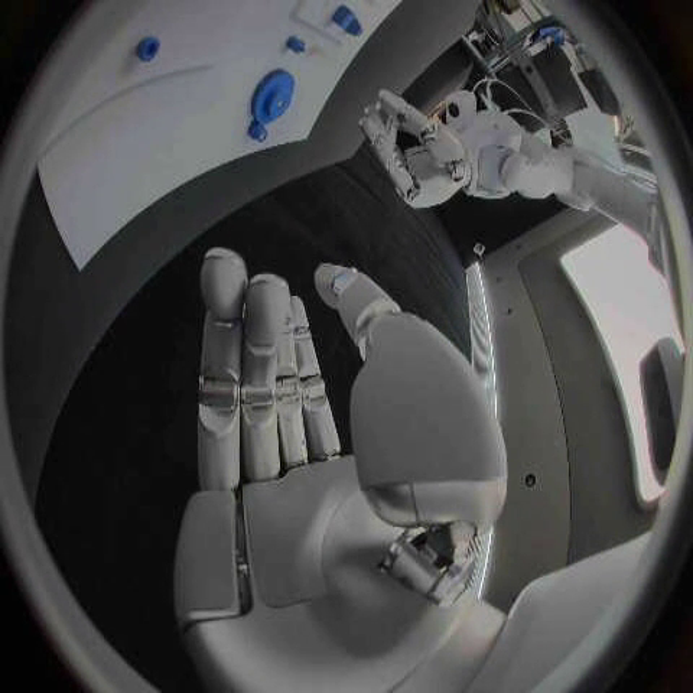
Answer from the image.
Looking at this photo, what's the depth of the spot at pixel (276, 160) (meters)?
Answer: About 0.307 m.
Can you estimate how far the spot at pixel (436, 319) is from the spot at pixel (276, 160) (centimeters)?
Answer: I'd say 151.1 cm.
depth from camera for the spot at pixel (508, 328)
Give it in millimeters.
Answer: About 1664 mm.
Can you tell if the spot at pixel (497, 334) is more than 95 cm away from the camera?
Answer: yes
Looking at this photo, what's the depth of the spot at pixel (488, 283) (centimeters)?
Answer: Somewhere near 220.7 cm.
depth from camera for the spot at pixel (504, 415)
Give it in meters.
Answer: The camera is 1.322 m from the spot at pixel (504, 415).
